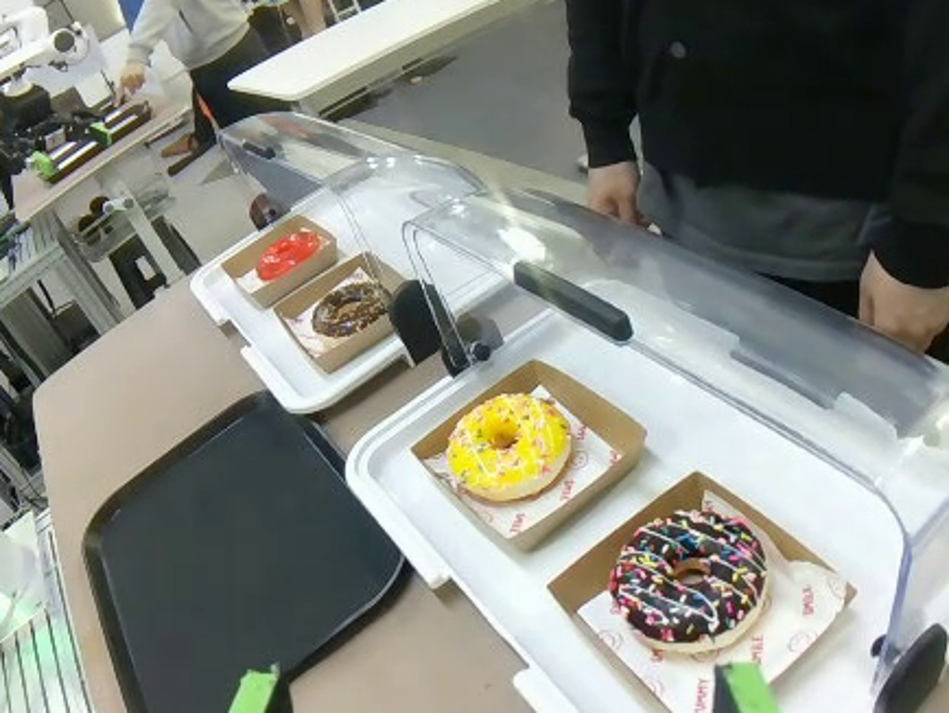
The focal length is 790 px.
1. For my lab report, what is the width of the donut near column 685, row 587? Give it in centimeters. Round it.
Around 9 cm, I'd say.
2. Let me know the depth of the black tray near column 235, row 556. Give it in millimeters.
656 mm from the camera.
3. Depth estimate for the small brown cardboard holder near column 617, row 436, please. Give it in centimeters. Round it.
Depth: 57 cm.
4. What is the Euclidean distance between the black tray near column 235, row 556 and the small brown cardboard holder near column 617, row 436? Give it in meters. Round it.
Straight line: 0.34 m.
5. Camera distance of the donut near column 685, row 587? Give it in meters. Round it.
It's roughly 0.44 m from the lens.
